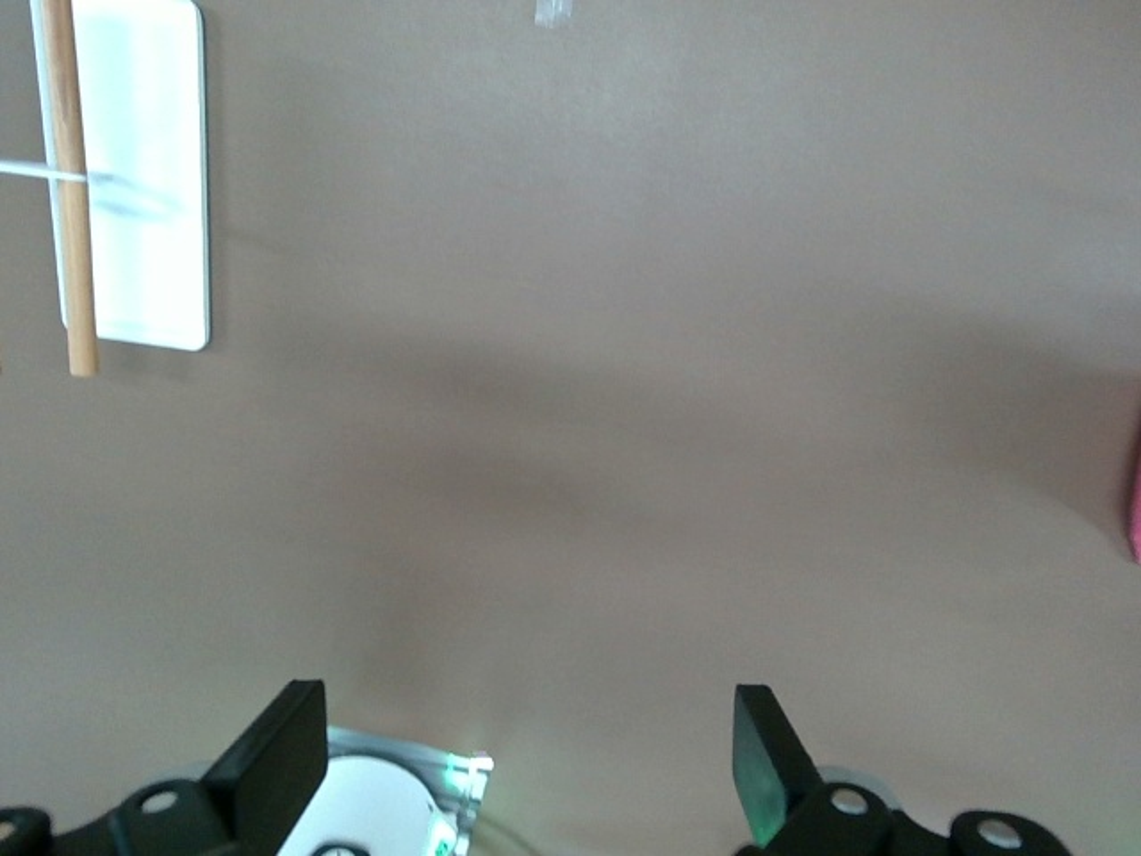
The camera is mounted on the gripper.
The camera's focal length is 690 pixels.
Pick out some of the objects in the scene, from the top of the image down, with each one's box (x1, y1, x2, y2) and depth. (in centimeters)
wooden stick: [41, 0, 98, 376]; 39.0 cm
white rectangular board: [30, 0, 210, 351]; 46.7 cm

